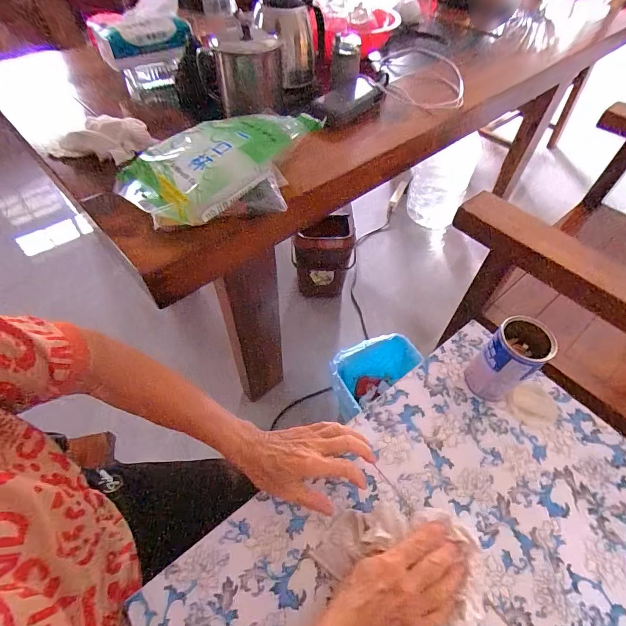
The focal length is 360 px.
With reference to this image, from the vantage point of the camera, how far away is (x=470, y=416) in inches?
19.82

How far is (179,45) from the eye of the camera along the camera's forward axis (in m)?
0.670

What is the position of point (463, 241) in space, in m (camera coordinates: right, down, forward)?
(0.687, -0.327, 1.651)

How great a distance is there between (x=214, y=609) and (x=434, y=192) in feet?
5.227

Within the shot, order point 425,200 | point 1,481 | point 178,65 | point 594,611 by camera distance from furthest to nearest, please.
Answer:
point 425,200, point 178,65, point 594,611, point 1,481

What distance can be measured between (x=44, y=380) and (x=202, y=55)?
61.2 cm

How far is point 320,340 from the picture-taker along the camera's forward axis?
4.087 ft

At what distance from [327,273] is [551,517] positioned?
0.902 meters

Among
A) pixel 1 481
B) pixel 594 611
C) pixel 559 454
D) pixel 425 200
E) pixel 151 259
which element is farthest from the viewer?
pixel 425 200

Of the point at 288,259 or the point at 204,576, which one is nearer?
the point at 204,576

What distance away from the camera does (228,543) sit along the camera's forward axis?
15.82 inches

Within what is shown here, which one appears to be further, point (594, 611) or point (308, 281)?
point (308, 281)

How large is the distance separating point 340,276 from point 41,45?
3.489ft

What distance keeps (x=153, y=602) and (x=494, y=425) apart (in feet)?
1.488

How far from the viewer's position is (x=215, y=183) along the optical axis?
42.6 centimetres

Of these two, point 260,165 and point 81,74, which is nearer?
point 260,165

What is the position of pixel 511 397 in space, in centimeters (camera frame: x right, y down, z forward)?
(28.5, 12.2, 51.9)

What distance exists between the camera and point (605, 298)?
549 mm

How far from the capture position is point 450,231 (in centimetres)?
164.4

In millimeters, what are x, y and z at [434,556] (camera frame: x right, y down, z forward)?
(128, 257, 380)

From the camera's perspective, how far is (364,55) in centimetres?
89.7

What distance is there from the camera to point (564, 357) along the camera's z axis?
0.743m

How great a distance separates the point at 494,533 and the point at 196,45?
0.870 metres
